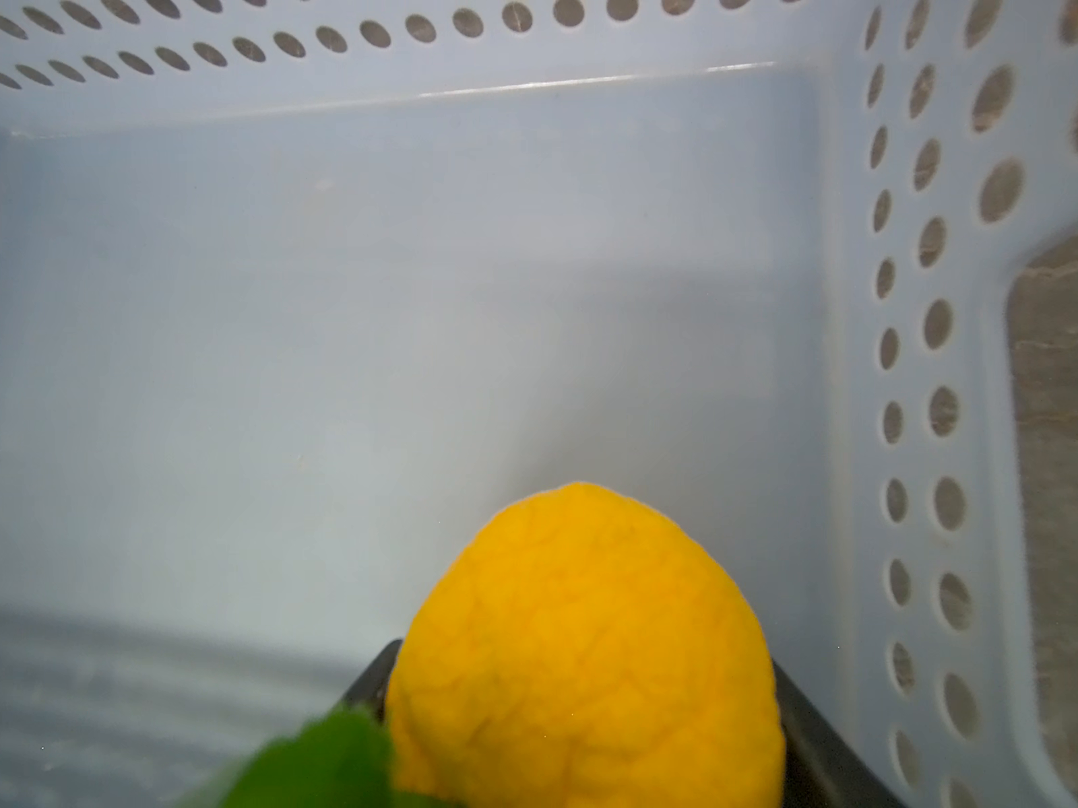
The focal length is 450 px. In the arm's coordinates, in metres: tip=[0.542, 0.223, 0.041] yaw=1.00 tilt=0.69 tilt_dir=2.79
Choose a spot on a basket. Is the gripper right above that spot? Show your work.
Basket: pixel (366, 267)
Going straight down, the gripper lands at: (573, 659)
Error right in the picture ~ -0.071 m
Error up in the picture ~ 0.098 m
Picture right, in the arm's axes = (cos(yaw), sin(yaw)) = (cos(1.00), sin(1.00)) = (0.540, 0.841)
Picture up, in the arm's axes = (-sin(yaw), cos(yaw)) = (-0.841, 0.540)
Move = error right * picture right + error up * picture up = -0.071 * (0.540, 0.841) + 0.098 * (-0.841, 0.540) = (-0.121, -0.007) m
Target = tip + move = (0.542, 0.223) + (-0.121, -0.007) = (0.421, 0.216) m
Length of the move = sqrt((-0.121)**2 + (-0.007)**2) = 0.121 m
Lined up (within 0.02 m)? 0.121 >= 0.02, so no
